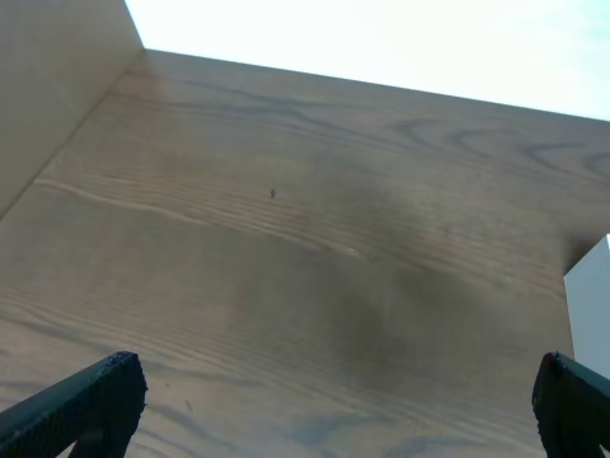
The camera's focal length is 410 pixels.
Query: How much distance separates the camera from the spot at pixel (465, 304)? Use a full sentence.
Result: The depth at the spot at pixel (465, 304) is 488 millimeters.
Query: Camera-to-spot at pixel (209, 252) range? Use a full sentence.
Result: The spot at pixel (209, 252) appears at a camera distance of 553 millimeters.
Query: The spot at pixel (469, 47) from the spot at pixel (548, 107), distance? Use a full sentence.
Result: As the crow flies, the spot at pixel (469, 47) to the spot at pixel (548, 107) is 173 millimeters.
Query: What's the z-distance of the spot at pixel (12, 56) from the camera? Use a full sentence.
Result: Measured from the camera, the spot at pixel (12, 56) is 564 millimeters away.
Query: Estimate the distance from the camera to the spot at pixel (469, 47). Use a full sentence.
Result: In camera coordinates, the spot at pixel (469, 47) has a depth of 615 millimeters.
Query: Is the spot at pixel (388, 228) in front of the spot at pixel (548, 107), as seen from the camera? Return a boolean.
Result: true
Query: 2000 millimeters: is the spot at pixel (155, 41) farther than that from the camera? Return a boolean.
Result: false
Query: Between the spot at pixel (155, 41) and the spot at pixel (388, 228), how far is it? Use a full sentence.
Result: The spot at pixel (388, 228) and the spot at pixel (155, 41) are 577 millimeters apart.
